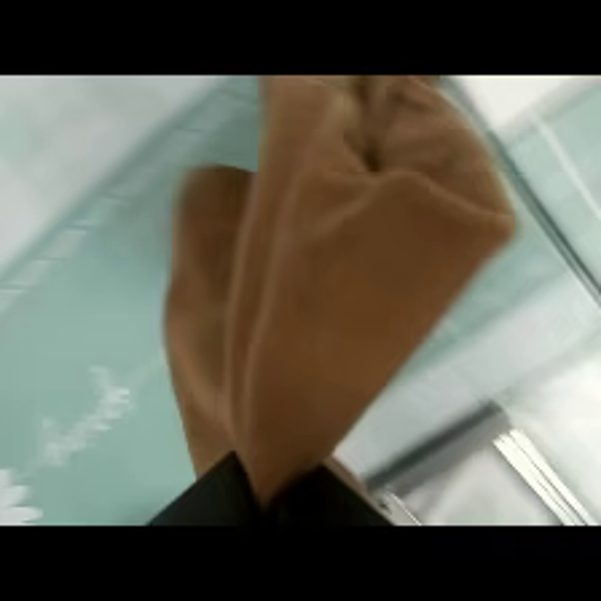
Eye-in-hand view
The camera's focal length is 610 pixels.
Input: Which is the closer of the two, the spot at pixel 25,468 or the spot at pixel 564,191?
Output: Out of the spot at pixel 25,468 and the spot at pixel 564,191, closest to the camera is the spot at pixel 564,191.
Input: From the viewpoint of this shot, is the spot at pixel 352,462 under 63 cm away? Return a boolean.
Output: True
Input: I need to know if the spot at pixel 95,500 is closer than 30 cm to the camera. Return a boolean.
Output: False
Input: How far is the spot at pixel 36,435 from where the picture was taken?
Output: The scene depth at the spot at pixel 36,435 is 52.8 cm.
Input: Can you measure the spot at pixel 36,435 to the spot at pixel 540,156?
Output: The spot at pixel 36,435 and the spot at pixel 540,156 sit about 45.0 cm from each other.
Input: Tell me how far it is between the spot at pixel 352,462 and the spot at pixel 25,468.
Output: The spot at pixel 352,462 and the spot at pixel 25,468 sit about 28.4 cm from each other.
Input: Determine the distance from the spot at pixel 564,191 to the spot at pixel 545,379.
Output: Between the spot at pixel 564,191 and the spot at pixel 545,379, the distance is 13.9 cm.
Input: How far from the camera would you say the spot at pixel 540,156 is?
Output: The estimated depth of the spot at pixel 540,156 from the camera is 42.3 cm.
